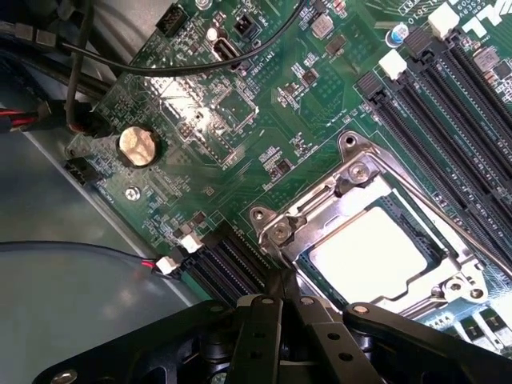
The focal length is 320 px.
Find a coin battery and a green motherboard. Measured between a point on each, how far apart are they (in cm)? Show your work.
Coin battery: pixel (135, 147), depth ≈ 16.0 cm
Green motherboard: pixel (239, 152), depth ≈ 15.5 cm
Gap in the image plane ≈ 5.3 cm
Depth gap = 16.0 − 15.5 = 0.5 cm
Straight-line distance = √(gap in the image plane² + depth gap²) = √(5.3² + 0.5²) = 5.3 cm
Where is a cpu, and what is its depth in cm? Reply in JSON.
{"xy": [373, 253], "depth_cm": 14.7}
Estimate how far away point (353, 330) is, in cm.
10.1
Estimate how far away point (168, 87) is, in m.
0.152
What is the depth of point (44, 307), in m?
0.121
